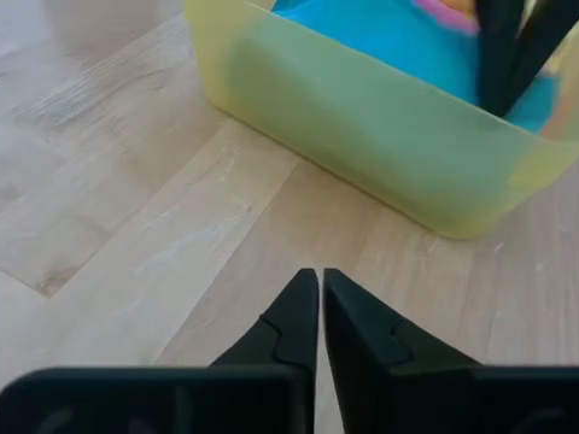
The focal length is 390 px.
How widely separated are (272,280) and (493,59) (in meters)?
0.135

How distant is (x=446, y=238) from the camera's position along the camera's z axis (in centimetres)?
18.0

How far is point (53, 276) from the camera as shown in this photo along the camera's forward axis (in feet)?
0.473

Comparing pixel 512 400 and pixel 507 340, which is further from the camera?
pixel 507 340

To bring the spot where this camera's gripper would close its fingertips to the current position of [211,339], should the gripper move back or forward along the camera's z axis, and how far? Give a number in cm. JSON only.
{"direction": "forward", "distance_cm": 2.8}

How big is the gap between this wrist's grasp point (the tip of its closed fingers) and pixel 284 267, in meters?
0.052

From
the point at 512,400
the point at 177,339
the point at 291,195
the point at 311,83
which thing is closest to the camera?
the point at 512,400

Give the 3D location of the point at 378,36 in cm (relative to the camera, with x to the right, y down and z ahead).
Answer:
(3.9, -8.1, 17.5)

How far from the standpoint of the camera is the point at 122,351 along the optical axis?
0.131m

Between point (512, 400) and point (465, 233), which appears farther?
point (465, 233)

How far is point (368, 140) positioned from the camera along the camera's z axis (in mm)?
165

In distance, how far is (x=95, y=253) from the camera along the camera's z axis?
15.3 cm

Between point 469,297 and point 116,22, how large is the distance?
0.905 feet

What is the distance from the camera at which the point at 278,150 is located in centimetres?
20.4

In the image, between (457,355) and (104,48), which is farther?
(104,48)

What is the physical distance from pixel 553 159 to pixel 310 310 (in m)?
0.107

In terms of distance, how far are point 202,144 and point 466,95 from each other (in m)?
0.127

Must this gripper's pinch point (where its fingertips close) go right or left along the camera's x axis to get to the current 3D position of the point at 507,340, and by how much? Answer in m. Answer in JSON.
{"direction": "right", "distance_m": 0.076}

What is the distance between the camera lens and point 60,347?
0.129 m

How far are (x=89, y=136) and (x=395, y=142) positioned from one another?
14.7cm

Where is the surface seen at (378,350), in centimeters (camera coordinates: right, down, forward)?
(1.4, 2.2, 6.3)

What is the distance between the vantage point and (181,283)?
0.490 ft

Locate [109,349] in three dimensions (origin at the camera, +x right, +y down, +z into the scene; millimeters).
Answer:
(-61, 45, 130)

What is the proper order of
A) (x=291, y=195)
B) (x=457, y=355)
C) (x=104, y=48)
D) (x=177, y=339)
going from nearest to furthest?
(x=457, y=355), (x=177, y=339), (x=291, y=195), (x=104, y=48)

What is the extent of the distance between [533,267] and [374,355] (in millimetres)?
149

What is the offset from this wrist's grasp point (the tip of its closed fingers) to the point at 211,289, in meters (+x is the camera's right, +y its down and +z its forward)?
(-0.039, 0.008, 0.040)

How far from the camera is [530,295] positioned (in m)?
0.166
